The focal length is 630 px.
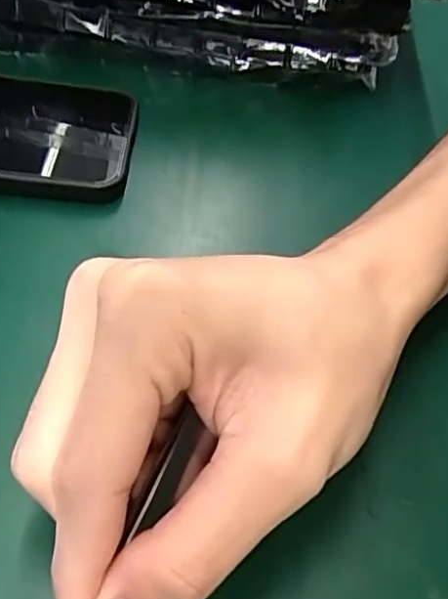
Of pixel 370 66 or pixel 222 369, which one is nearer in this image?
pixel 222 369

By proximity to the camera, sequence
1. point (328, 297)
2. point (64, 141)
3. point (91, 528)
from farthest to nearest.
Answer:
point (64, 141) → point (328, 297) → point (91, 528)

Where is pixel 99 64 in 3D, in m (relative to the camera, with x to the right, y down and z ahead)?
(-0.072, -0.134, 0.364)

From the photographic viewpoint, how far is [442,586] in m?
0.20

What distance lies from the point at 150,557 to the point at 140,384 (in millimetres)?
43

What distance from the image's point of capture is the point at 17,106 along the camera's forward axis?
1.266 feet

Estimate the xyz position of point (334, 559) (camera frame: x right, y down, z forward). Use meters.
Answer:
(0.035, 0.084, 0.203)

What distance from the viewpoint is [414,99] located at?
382mm

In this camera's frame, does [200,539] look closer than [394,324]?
Yes

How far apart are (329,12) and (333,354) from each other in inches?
8.46

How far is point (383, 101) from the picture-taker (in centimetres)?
37.8

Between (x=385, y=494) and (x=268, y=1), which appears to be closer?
(x=385, y=494)

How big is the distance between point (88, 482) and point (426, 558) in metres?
0.12

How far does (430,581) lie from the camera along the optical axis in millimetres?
201

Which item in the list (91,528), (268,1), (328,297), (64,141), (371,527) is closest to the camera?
(91,528)

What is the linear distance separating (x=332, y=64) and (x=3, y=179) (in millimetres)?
185

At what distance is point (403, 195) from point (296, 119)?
0.482 feet

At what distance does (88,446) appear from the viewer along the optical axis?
151 millimetres

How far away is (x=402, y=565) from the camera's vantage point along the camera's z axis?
0.668ft

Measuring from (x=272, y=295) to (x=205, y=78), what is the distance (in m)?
0.23

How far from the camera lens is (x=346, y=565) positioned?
0.662 ft

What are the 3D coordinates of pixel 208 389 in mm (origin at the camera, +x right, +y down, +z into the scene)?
(-4, 24, 164)

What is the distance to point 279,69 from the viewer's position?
35.7 cm
